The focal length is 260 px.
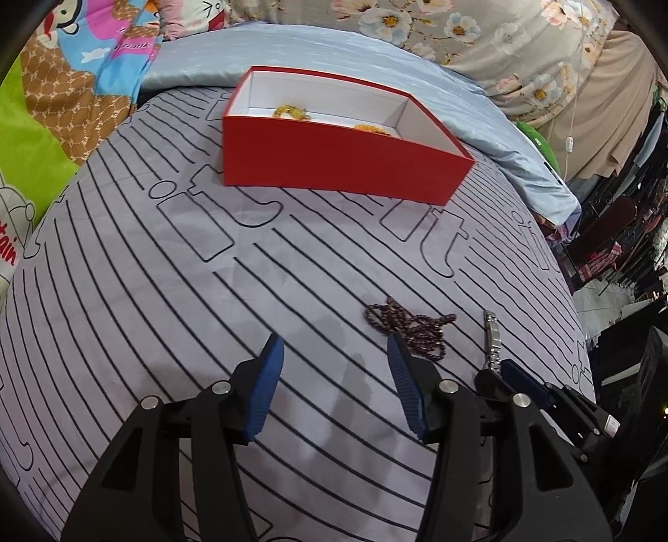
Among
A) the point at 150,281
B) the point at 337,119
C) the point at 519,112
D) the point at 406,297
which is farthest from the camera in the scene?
the point at 519,112

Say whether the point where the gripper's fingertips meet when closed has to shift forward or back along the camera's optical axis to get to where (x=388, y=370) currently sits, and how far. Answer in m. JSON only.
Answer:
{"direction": "forward", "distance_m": 0.021}

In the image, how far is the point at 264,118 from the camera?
0.499 feet

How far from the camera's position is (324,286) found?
0.17 m

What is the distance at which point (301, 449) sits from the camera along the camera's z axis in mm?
114

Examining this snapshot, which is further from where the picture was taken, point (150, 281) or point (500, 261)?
point (500, 261)

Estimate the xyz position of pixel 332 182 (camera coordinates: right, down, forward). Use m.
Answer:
(-0.001, -0.078, 0.217)

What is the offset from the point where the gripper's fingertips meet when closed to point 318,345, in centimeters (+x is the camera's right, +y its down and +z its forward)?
(-0.9, 1.1, 2.0)

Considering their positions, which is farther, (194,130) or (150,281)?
(194,130)

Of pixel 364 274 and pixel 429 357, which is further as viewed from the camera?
pixel 364 274

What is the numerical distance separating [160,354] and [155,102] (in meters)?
0.38

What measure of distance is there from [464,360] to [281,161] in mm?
210

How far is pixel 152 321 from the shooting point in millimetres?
127

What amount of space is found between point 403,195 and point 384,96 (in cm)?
18.6

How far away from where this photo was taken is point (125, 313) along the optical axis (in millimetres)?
123

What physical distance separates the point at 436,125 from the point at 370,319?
250mm

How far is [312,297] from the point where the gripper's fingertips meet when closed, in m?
0.04

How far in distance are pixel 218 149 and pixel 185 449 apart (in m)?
0.26

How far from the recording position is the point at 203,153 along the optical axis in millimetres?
216

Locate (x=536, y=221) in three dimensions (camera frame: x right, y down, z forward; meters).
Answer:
(0.525, -0.129, 0.505)

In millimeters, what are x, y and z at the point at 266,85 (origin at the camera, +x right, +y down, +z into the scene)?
(-89, -244, 265)

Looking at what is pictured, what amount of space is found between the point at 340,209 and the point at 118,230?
18.9cm

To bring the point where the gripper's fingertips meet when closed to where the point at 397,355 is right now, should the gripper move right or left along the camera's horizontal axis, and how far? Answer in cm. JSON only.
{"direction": "right", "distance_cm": 2.7}

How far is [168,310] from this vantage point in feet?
0.44

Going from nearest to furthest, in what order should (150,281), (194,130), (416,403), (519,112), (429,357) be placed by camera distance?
(416,403), (150,281), (429,357), (194,130), (519,112)

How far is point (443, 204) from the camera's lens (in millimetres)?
257

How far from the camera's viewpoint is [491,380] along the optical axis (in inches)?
5.72
